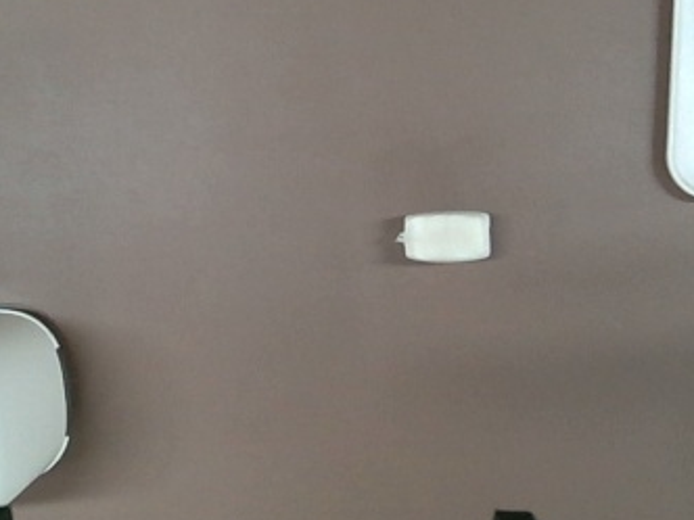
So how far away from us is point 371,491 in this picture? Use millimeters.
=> 650 mm
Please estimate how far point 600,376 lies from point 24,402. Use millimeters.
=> 434 mm
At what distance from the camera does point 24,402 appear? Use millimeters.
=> 542 mm
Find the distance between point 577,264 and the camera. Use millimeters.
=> 642 mm
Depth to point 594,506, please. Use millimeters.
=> 656 mm
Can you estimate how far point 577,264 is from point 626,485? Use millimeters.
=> 182 mm
